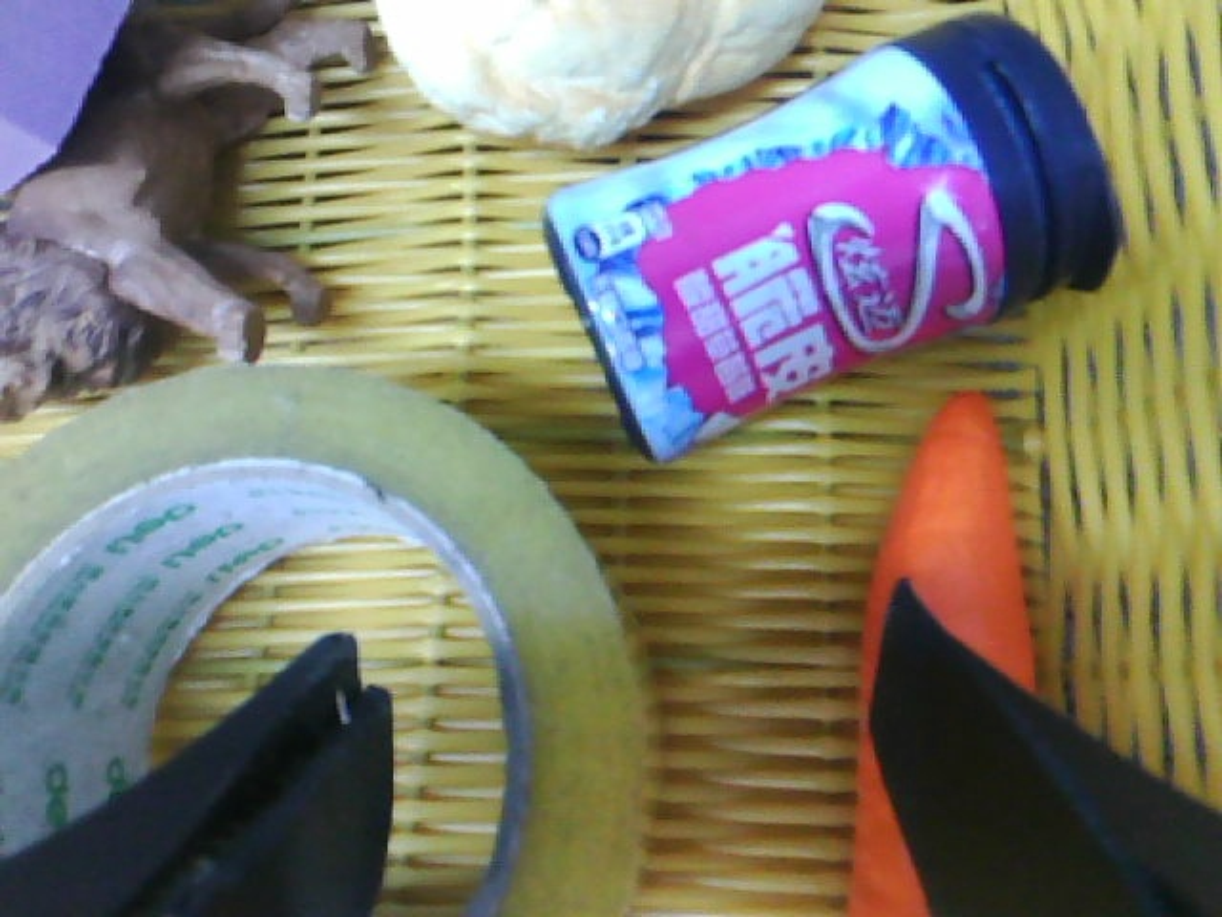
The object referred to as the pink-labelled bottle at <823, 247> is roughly 8.0 centimetres long.
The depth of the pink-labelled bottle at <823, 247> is 14.3 centimetres.
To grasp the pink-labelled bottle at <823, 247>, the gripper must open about 4.4 centimetres.
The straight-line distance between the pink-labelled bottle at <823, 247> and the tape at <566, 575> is 6.3 centimetres.
